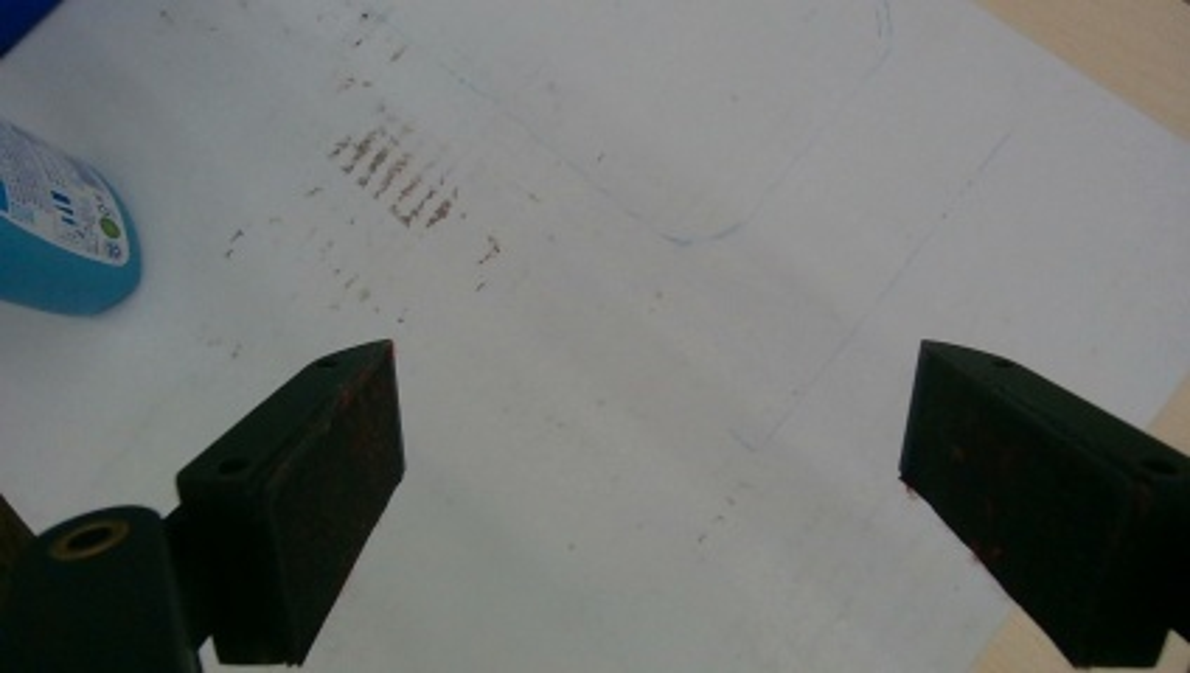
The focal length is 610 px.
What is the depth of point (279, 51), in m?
0.31
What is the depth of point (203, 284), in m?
0.29
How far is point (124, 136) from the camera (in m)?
0.31
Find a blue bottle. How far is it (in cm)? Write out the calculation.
Pixel: (68, 236)
Endpoints: (70, 158), (70, 312)
Size in pixels = 312 - 158 = 154 px
Real size ≈ 7.2 cm
Depth = focal length × real size / size in pixels = 610 × 7.2 / 154 = 28.5 cm
